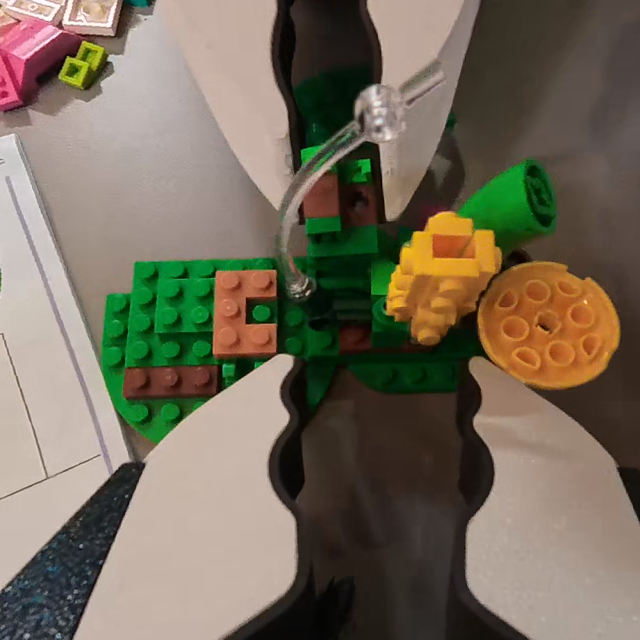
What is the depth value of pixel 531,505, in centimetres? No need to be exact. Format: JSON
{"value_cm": 8}
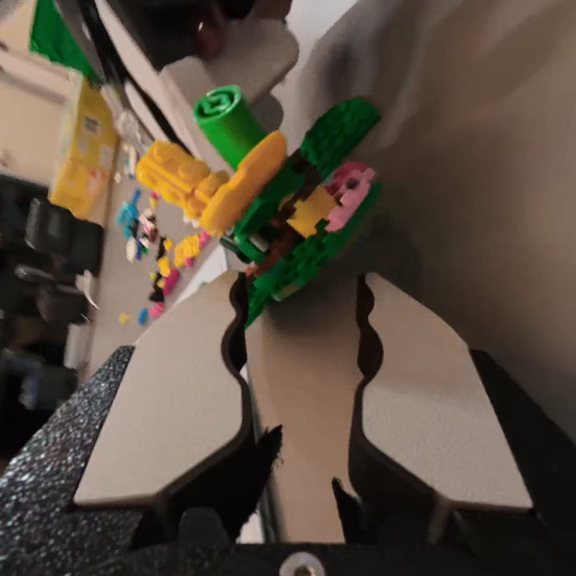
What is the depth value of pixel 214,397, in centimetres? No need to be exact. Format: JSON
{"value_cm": 8}
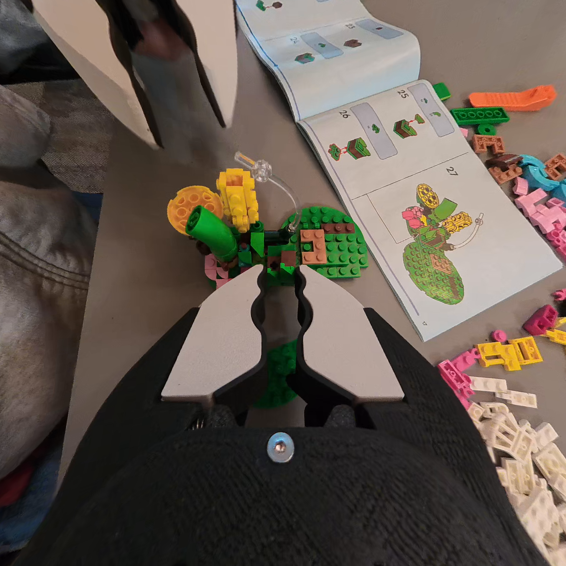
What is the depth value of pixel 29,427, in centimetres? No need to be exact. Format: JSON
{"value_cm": 18}
